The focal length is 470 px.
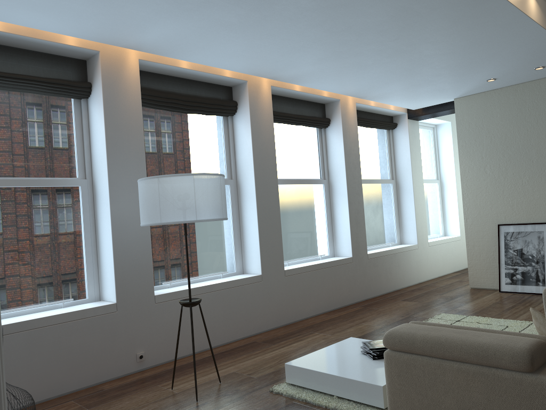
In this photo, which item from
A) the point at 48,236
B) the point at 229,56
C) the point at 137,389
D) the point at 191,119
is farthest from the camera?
the point at 191,119

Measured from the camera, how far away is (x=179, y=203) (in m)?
3.51

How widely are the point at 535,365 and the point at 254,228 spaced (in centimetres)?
390

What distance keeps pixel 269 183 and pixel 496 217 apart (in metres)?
3.65

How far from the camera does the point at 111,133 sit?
441 cm

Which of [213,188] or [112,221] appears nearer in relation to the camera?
[213,188]

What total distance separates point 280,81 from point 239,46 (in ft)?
5.38

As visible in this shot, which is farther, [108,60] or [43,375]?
[108,60]

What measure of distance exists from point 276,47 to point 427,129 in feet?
19.5

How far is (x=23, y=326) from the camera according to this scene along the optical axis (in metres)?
3.77

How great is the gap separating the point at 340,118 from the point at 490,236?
9.48ft

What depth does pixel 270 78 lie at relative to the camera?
18.5 ft

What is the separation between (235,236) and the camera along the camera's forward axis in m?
5.81

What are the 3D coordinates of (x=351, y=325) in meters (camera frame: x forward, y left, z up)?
(5.61, -0.93, -1.43)

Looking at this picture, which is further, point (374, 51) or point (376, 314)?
point (376, 314)

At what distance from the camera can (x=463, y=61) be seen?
5.52 metres

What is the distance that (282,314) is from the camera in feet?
19.1

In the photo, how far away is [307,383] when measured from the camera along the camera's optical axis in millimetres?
3600

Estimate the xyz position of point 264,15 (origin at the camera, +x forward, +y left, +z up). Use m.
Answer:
(3.85, 0.07, 1.54)

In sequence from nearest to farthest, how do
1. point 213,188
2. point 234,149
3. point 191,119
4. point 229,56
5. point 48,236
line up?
1. point 213,188
2. point 48,236
3. point 229,56
4. point 191,119
5. point 234,149

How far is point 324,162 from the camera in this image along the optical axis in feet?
23.5

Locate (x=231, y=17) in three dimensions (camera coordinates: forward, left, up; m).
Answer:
(3.85, 0.34, 1.52)

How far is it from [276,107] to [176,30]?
8.40 ft
